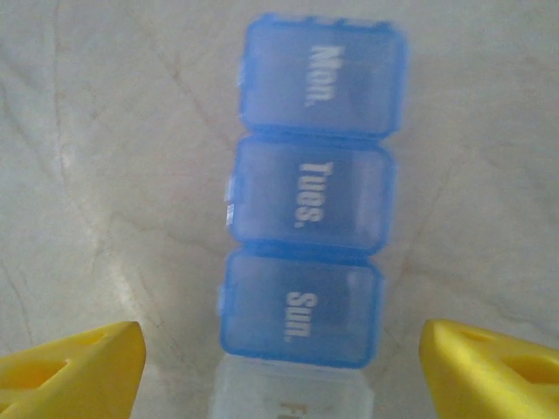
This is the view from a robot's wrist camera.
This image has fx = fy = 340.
1. What's the distance to the point at (139, 128) from the camera position? Use a full sentence.
In this image, the depth of the point at (139, 128) is roughly 4.3 inches.
2. Seen from the camera, which is farther off, the point at (328, 76) or the point at (403, 190)? Use a full sentence.
Comparing the point at (403, 190) and the point at (328, 76), the more distant object is the point at (403, 190).
3. What's the range from the camera to the point at (440, 274)? Use a full sentence.
From where the picture was taken, the point at (440, 274) is about 4.1 inches away.
4. How far is the point at (189, 369) from me, looking through this camera? Use a full sentence.
Along the camera's viewing axis, the point at (189, 369) is 4.4 inches out.
5. depth of the point at (396, 317)
Use a full sentence.
The camera is separated from the point at (396, 317) by 4.2 inches.
6. Please determine how far apart the point at (396, 317) and the point at (328, 76) are. Use a full sentence.
The direct distance between the point at (396, 317) and the point at (328, 76) works out to 2.9 inches.
7. What distance separates the point at (353, 226) from the camera? Use a full sentence.
The point at (353, 226) lies at roughly 3.4 inches from the camera.
